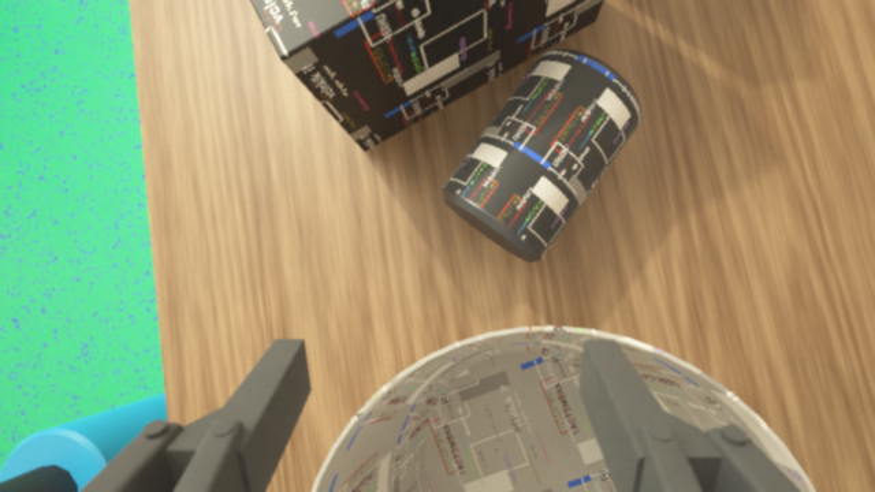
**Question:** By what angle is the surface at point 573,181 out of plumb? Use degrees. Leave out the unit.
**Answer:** 47

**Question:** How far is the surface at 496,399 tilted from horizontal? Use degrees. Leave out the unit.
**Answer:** 0

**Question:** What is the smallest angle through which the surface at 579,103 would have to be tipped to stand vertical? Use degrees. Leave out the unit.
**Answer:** 86

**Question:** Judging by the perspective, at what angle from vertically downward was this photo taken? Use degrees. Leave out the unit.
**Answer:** 9

